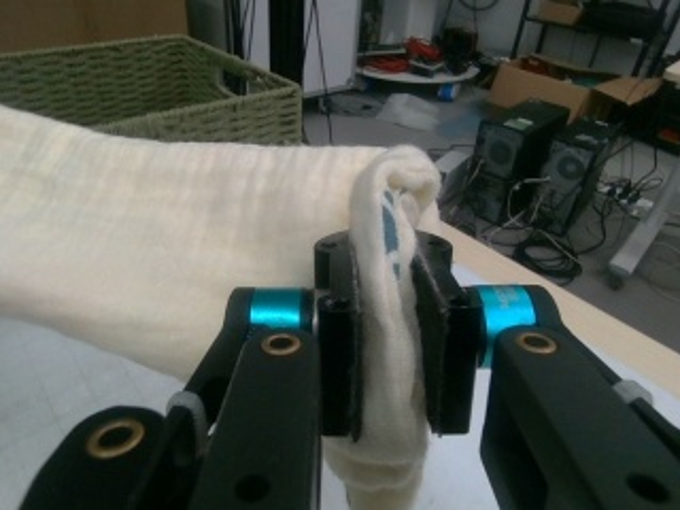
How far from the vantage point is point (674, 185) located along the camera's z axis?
5.025 ft

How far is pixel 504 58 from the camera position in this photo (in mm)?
2953

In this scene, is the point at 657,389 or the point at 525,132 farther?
the point at 525,132

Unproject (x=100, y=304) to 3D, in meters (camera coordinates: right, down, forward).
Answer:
(-0.074, 0.015, 0.141)

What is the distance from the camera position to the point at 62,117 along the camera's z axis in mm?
546

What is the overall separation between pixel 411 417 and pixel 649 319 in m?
1.584

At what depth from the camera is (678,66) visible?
3.752ft

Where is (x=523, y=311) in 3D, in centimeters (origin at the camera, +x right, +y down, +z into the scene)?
(3.1, 1.0, 7.9)

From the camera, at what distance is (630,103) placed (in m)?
2.138

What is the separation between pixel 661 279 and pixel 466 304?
5.878 ft

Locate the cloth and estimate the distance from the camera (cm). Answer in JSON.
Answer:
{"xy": [94, 232], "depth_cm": 15.4}

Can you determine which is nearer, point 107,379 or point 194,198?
point 194,198

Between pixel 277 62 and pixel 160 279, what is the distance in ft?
4.596

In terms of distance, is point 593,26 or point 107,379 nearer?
point 107,379

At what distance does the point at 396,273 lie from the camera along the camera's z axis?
0.090m

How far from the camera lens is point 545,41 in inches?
116.79

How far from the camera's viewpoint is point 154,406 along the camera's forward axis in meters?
0.291
